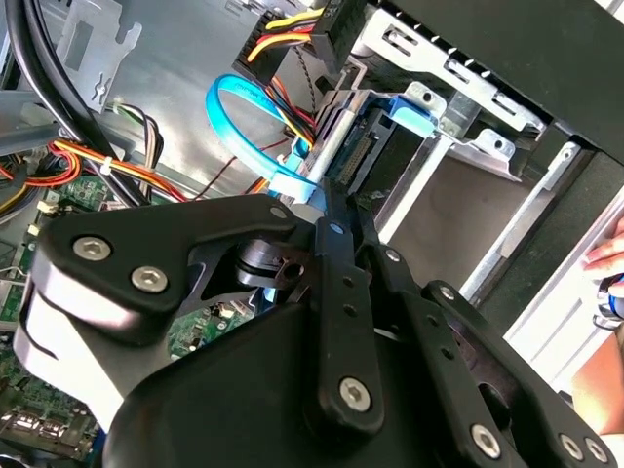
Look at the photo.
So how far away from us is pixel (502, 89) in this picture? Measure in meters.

I'd say 0.138 meters.

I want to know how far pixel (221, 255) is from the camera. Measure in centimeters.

It's roughly 9.9 centimeters from the lens.

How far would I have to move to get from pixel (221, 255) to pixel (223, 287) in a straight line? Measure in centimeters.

Best guess: 1.3 centimeters.

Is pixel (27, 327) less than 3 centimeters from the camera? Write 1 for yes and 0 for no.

0

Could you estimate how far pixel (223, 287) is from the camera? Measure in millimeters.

Looks like 108 millimeters.

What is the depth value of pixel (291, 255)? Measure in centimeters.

Around 11.2 centimeters.

